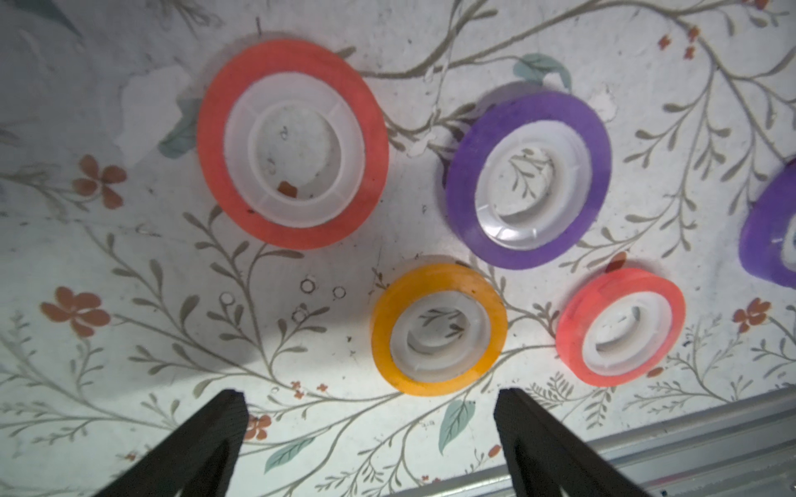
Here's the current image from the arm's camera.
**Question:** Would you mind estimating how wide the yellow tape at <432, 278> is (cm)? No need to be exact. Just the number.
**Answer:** 5

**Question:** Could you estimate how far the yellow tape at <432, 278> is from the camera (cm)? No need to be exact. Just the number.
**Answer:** 10

